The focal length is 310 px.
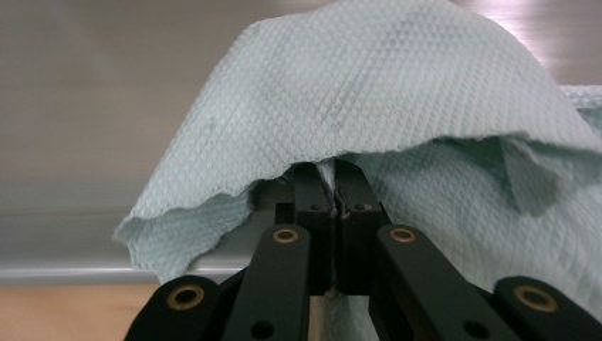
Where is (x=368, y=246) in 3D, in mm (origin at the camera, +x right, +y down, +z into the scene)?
(16, 18, 75)

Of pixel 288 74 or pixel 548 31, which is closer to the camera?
pixel 288 74

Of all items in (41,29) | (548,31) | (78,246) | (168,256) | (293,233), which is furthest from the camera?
(41,29)

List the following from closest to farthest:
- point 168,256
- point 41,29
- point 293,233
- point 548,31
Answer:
point 293,233 → point 168,256 → point 548,31 → point 41,29

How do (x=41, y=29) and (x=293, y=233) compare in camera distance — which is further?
(x=41, y=29)

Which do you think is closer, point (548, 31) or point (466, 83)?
point (466, 83)

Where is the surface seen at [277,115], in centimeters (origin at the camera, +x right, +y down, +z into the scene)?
(-0.7, -1.6, 8.9)

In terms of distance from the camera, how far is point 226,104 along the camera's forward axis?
0.093m

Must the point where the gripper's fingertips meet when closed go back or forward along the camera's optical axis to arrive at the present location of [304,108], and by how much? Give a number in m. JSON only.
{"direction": "back", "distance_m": 0.025}

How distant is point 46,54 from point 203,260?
173mm

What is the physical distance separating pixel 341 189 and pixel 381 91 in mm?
30

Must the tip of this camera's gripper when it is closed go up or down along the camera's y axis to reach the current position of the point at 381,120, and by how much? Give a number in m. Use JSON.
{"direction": "up", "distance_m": 0.020}

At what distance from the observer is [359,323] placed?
79 mm

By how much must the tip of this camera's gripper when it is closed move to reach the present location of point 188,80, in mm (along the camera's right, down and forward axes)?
(-67, -53, 47)

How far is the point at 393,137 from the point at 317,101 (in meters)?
0.023

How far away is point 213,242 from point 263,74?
0.054 metres

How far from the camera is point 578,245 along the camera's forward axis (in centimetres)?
9.0

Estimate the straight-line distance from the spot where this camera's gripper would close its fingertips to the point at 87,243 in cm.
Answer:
9.2

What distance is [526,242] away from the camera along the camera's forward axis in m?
0.095

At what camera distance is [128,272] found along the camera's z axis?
9.4 cm

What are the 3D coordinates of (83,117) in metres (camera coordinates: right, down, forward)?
(-0.106, -0.026, 0.150)

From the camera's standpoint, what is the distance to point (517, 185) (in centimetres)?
9.9

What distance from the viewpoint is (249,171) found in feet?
0.279

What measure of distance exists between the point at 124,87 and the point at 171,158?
0.099 m

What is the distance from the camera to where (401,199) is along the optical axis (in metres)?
0.109

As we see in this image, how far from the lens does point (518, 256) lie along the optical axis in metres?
0.094

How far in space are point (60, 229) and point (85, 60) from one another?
10.5 cm
